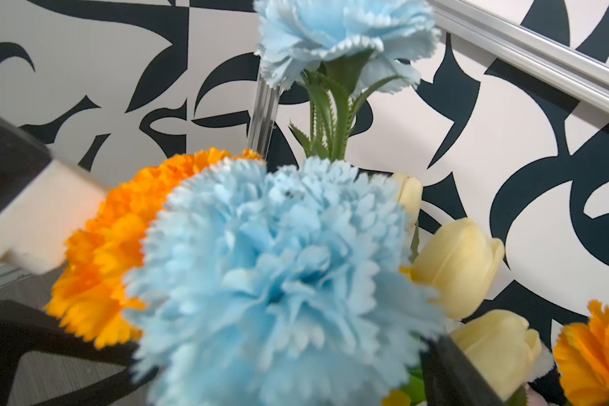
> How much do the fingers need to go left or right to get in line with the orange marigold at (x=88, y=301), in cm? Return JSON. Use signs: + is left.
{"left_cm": 7.1}
